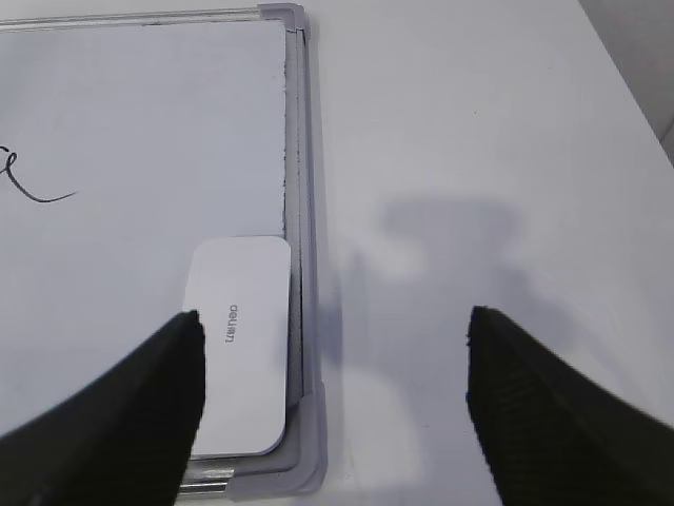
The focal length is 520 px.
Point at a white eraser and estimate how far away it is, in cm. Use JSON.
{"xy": [244, 337], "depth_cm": 28.1}
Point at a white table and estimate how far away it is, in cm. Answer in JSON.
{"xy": [474, 127], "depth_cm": 43.7}
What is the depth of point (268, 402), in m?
0.264
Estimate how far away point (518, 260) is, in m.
0.357
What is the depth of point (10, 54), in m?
0.498
